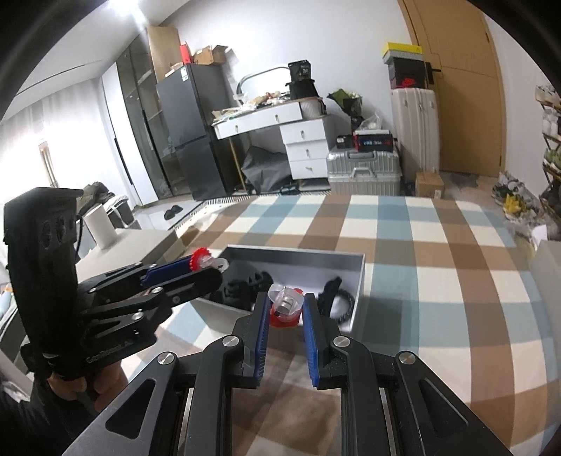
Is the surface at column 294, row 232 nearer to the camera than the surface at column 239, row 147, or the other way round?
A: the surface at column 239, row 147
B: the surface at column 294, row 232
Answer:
B
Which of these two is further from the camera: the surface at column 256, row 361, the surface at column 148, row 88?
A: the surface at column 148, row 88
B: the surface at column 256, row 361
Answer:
A
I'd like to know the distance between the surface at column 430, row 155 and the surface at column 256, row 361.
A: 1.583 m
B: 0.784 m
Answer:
A
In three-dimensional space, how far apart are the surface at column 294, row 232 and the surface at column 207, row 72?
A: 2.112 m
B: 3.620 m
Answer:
A
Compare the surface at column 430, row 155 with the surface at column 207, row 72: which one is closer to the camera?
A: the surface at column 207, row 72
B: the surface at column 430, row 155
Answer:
B
